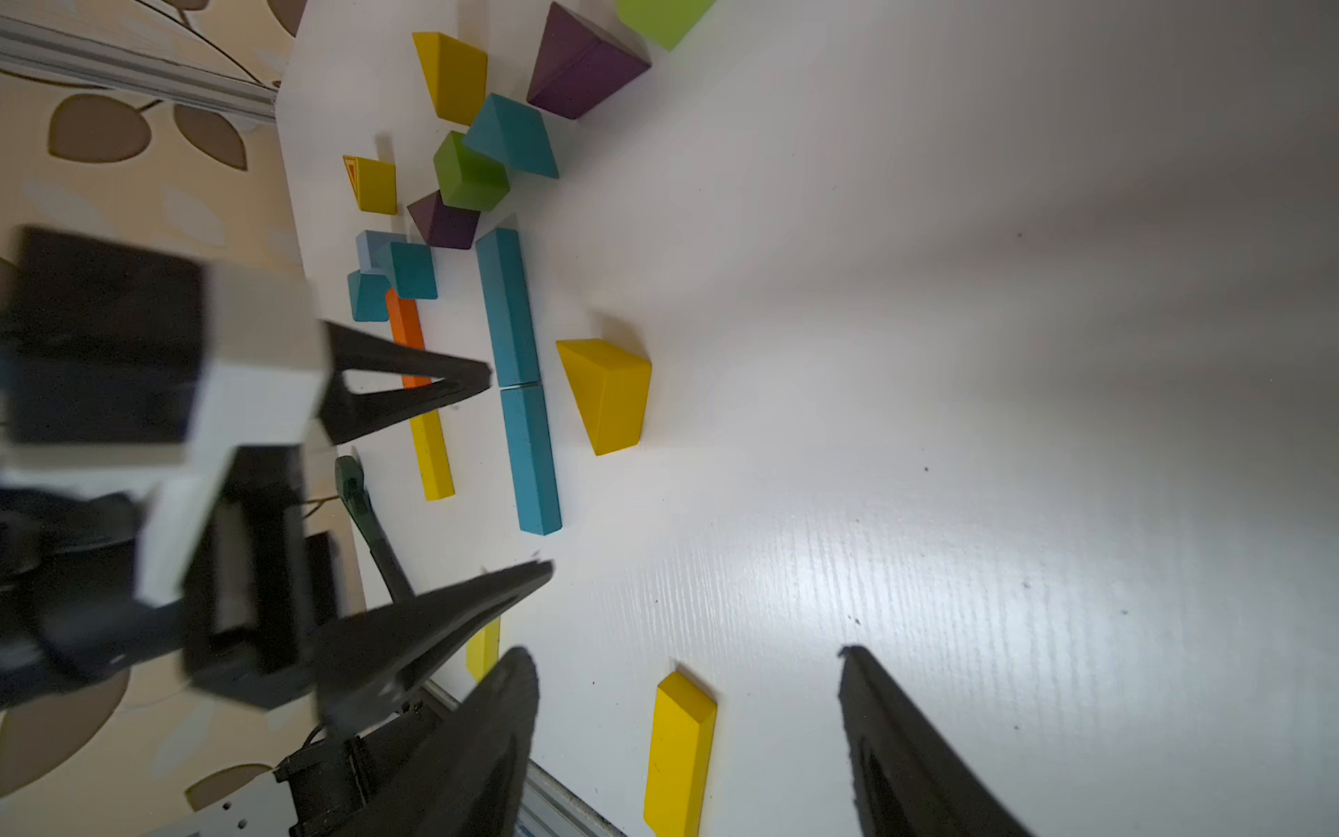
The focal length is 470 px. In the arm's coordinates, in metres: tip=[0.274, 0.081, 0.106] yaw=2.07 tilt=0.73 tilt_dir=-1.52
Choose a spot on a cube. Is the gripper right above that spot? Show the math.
Cube: pixel (469, 173)
Where the gripper would land: (858, 519)
Offset right in the image: about -0.227 m
Offset up in the image: about 0.148 m
Image right, in the arm's axes = (cos(yaw), sin(yaw)) = (cos(2.07), sin(2.07)) = (-0.479, 0.878)
Image up, in the arm's axes = (-sin(yaw), cos(yaw)) = (-0.878, -0.479)
Move = offset right * image right + offset up * image up = -0.227 * (-0.479, 0.878) + 0.148 * (-0.878, -0.479) = (-0.021, -0.270) m
Goal = tip + move = (0.274, 0.081) + (-0.021, -0.270) = (0.253, -0.189) m
Length of the move = sqrt((-0.021)^2 + (-0.270)^2) = 0.271 m
Lined up (within 0.02 m)? 0.271 >= 0.02, so no
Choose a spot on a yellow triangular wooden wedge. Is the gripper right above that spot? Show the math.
Yellow triangular wooden wedge: pixel (609, 395)
Where the gripper would land: (858, 519)
Offset right in the image: about -0.109 m
Offset up in the image: about 0.036 m
Image right, in the arm's axes = (cos(yaw), sin(yaw)) = (cos(2.07), sin(2.07)) = (-0.479, 0.878)
Image up, in the arm's axes = (-sin(yaw), cos(yaw)) = (-0.878, -0.479)
Move = offset right * image right + offset up * image up = -0.109 * (-0.479, 0.878) + 0.036 * (-0.878, -0.479) = (0.021, -0.113) m
Goal = tip + move = (0.274, 0.081) + (0.021, -0.113) = (0.295, -0.032) m
Length of the move = sqrt(0.021^2 + (-0.113)^2) = 0.115 m
Lined up (within 0.02 m)? 0.115 >= 0.02, so no
